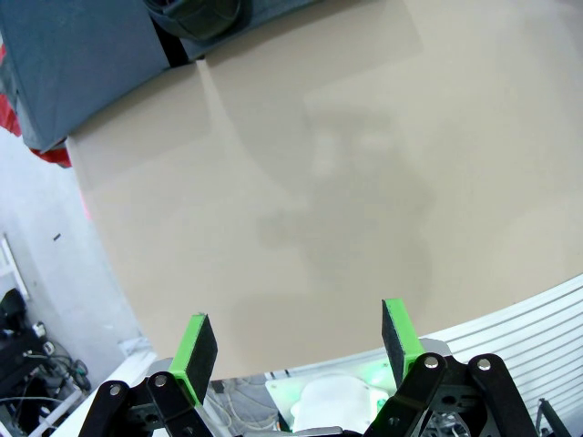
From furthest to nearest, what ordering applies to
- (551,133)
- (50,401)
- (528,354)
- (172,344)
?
(50,401) → (528,354) → (172,344) → (551,133)

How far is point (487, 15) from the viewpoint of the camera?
0.854ft

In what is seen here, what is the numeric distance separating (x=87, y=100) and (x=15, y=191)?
205.4 cm

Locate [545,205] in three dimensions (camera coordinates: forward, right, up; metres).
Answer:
(0.299, 0.286, 0.022)

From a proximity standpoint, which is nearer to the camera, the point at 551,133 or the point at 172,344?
the point at 551,133

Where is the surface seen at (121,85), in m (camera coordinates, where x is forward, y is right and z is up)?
(0.284, -0.175, 0.142)

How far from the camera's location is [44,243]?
163.5cm

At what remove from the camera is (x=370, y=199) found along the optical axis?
1.101ft

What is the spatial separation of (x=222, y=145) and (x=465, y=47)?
283 millimetres

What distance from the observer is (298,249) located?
36.3 cm

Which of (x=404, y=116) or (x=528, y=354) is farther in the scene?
(x=528, y=354)

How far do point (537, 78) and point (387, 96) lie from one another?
0.181 m

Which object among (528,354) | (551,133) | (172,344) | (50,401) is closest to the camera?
(551,133)

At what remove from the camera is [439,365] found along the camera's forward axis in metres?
0.086

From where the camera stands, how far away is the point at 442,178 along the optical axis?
1.039 ft

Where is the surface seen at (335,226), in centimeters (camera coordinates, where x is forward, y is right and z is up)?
(34.9, 4.5, -0.2)

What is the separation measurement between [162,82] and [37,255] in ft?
6.696

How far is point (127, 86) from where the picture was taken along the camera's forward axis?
0.934ft

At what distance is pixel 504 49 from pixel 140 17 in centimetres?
37.5

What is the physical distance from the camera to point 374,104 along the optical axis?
0.310 meters

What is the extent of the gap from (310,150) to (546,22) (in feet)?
1.074

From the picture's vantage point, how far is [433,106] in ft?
0.984

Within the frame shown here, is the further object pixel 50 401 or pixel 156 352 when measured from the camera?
pixel 50 401
